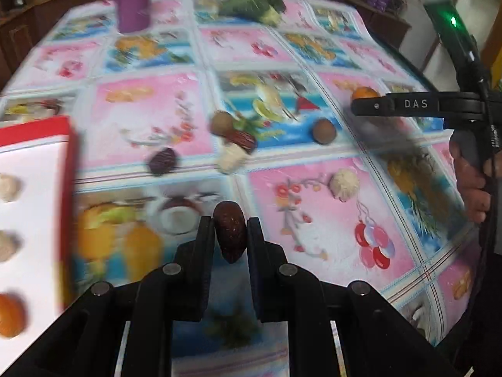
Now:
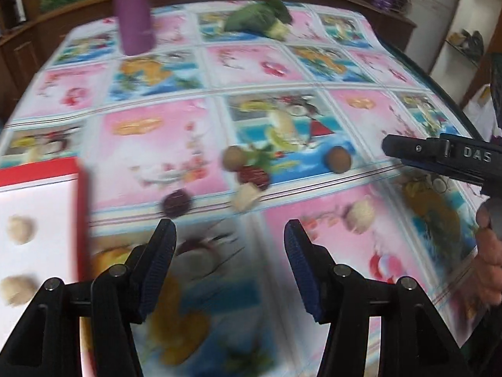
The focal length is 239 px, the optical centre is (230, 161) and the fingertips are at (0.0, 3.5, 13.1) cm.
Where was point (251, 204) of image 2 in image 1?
[236, 166]
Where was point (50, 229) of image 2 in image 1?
[37, 186]
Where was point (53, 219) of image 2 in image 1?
[41, 177]
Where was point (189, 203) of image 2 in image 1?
[176, 163]
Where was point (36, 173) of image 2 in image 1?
[27, 134]
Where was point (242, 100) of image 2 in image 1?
[232, 75]
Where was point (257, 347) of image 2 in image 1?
[239, 310]
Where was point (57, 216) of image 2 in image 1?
[45, 174]
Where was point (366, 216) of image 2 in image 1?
[350, 184]
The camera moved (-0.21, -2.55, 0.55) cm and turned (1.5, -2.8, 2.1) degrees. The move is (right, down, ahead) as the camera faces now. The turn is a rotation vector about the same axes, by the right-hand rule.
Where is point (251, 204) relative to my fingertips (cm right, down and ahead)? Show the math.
In image 1: (236, 166)
Lens distortion: small
Corrected for the turn = (236, 166) rotated by (-1.5, 2.8, -2.1) degrees = (248, 172)
Shift in y = 172 − 204 = -32 px
Pixels from centre = 172 − 161 = 11 px
Depth = (focal length × move down − pixels from centre × move ahead) / shift = (239 × (-2.55) − 11 × 0.55) / (-32) = (-609.45 − 6.05) / (-32) = -615.5 / (-32) = 19.2 cm
Right of the camera = (x − centre x) × depth / focal length = (251 − 230) × 19.2 / 239 = 1.7 cm
Down from the camera = (y − centre y) × depth / focal length = (204 − 161) × 19.2 / 239 = 3.5 cm
From the fingertips = (right, down, depth) − fingertips = (1.7, 3.5, 19.2) − (0.0, 3.5, 13.1) = (1.7, 0.0, 6.1) cm
Is that point where the fingertips would close? no
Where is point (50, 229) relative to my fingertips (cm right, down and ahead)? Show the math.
In image 1: (37, 186)
Lens distortion: too large to triangulate
Estimated depth ≈ 15.2 cm
Right of the camera ≈ -15.0 cm
Down from the camera ≈ 5.6 cm
From the fingertips = (right, down, depth) − fingertips = (-15.0, 5.6, 15.2) − (0.0, 3.5, 13.1) = (-15.0, 2.1, 2.1) cm
Is that point where the fingertips would close? no
